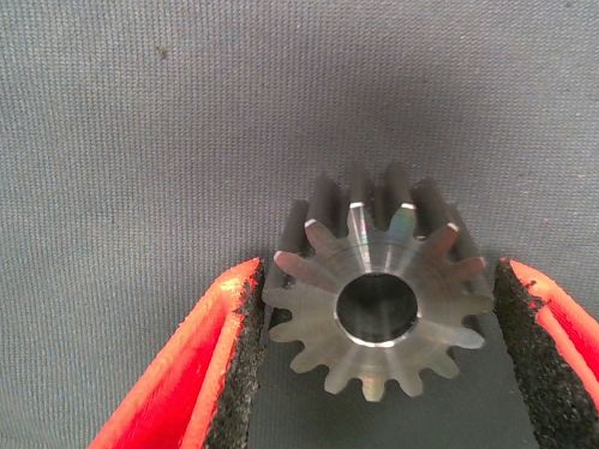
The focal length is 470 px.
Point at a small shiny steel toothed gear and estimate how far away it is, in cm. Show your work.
Location: (377, 271)
Endpoints: (266, 301), (484, 265)
Apparent size = sqrt((484 - 266)**2 + (301 - 265)**2) = 221 px
Real size ~ 3.9 cm
Depth = focal length * real size / apparent size = 470 * 3.9 / 221 = 8.3 cm
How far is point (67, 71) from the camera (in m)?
0.10
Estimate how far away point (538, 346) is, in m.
0.08
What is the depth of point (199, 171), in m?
0.10
